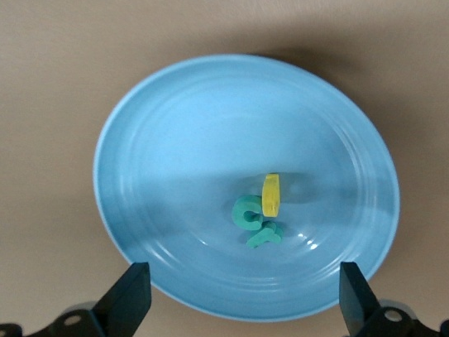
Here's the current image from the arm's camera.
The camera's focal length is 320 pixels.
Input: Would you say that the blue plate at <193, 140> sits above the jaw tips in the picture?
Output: yes
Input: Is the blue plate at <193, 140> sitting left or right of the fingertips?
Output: left
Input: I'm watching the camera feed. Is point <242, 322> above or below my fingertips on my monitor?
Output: below
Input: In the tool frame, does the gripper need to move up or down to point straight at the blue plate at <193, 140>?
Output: up
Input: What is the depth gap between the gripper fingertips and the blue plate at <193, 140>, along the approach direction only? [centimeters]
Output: approx. 5.1 centimeters
